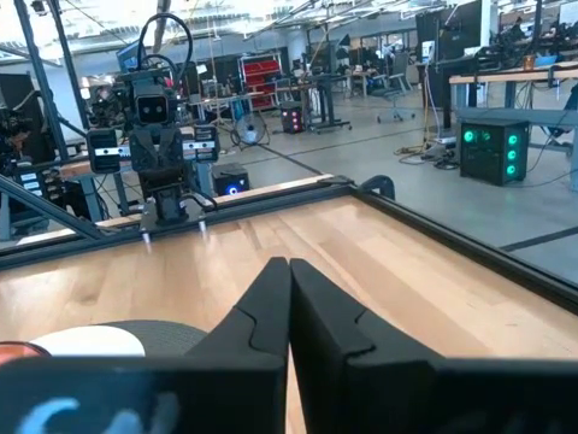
<question>If I'm looking through this camera, how far away is the spot at pixel (514, 56)?
[A] 4.70 meters
[B] 3.04 meters</question>
<answer>B</answer>
<question>Determine whether the spot at pixel (10, 182) is located at a distance greater than 2 meters from the camera.
[A] Yes
[B] No</question>
<answer>B</answer>
<question>how far is it the spot at pixel (352, 62) to the spot at pixel (514, 56)
[A] 1.44 meters
[B] 2.27 meters
[C] 3.59 meters
[D] 5.67 meters</question>
<answer>B</answer>
<question>How much more distant than the spot at pixel (459, 295) is the spot at pixel (514, 47)?
[A] 2.60 meters
[B] 4.33 meters
[C] 7.23 meters</question>
<answer>A</answer>
<question>Which one is deeper in the image, the spot at pixel (229, 180) or the spot at pixel (352, 62)?
[A] the spot at pixel (229, 180)
[B] the spot at pixel (352, 62)</question>
<answer>B</answer>
<question>At what distance from the camera does the spot at pixel (518, 117) appear?
[A] 1.37 meters
[B] 6.30 meters
[C] 2.94 meters
[D] 0.64 meters</question>
<answer>C</answer>
